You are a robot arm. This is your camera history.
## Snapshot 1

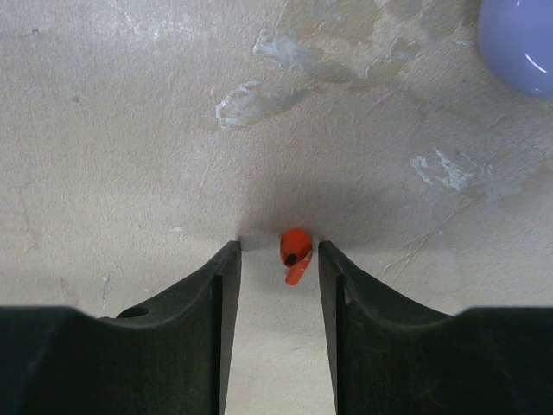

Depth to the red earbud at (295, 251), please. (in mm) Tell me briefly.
It's 143 mm away.
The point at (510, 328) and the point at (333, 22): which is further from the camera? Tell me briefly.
The point at (333, 22) is deeper.
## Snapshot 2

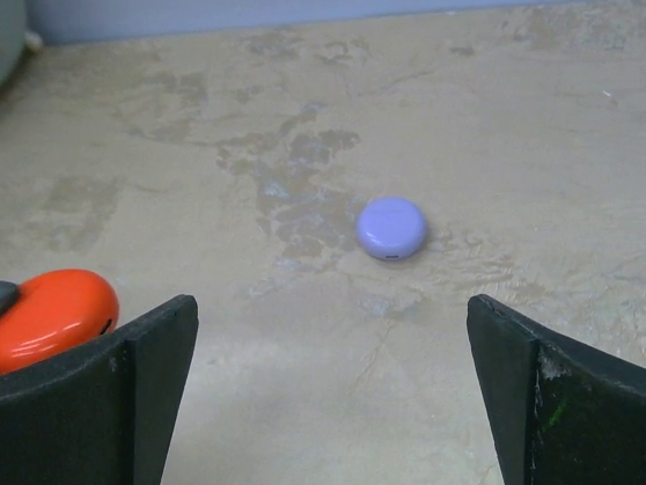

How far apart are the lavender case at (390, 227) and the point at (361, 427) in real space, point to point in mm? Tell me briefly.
Best guess: 134 mm.
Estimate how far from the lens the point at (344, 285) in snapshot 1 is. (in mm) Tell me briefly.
It's roughly 94 mm from the lens.
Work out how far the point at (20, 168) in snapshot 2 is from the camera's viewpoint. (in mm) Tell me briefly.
Close to 439 mm.
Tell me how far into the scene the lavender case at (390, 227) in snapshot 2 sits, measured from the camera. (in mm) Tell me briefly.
318 mm from the camera.
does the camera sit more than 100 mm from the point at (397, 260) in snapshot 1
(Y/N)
Y
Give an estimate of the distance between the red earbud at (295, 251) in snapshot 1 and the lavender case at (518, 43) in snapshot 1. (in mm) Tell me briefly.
100 mm or so.
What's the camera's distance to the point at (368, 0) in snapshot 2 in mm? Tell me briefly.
Its depth is about 509 mm.
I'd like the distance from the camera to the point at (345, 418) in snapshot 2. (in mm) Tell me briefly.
Looks like 269 mm.
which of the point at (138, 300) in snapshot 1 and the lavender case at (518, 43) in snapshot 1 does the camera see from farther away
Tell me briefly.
The point at (138, 300) in snapshot 1 sits farther back.
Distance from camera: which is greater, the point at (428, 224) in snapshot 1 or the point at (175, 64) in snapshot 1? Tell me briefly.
The farther one is the point at (428, 224) in snapshot 1.
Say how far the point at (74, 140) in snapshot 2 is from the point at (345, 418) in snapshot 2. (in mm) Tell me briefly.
That's roughly 375 mm.
